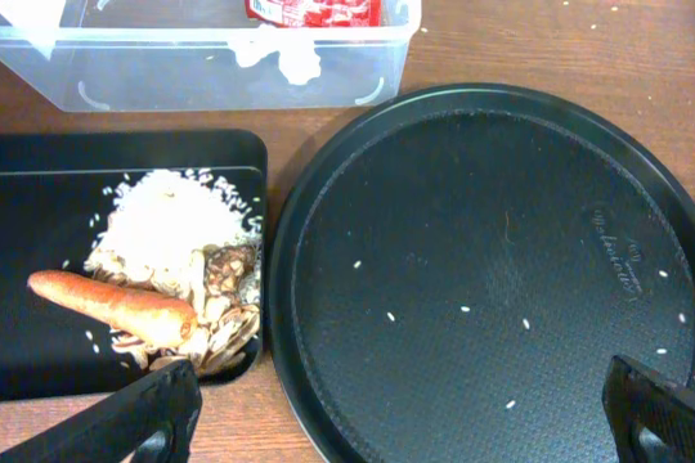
right of the claw: the rice at pixel (166,219)? Answer yes or no.
=> No
What side-to-side motion aligns the claw with the carrot at pixel (115,305)? Use inches. A rough figure will do. Use a full sentence.
=> Measured sideways from the fingers, the position of the carrot at pixel (115,305) is 7 inches left.
Distance from the jaw tips to the rice at pixel (166,219) along the approach axis? Use inches. A rough figure will do. Use a full sentence.
=> Looking down the gripper's axis, the fingertips are behind the rice at pixel (166,219) by 9 inches.
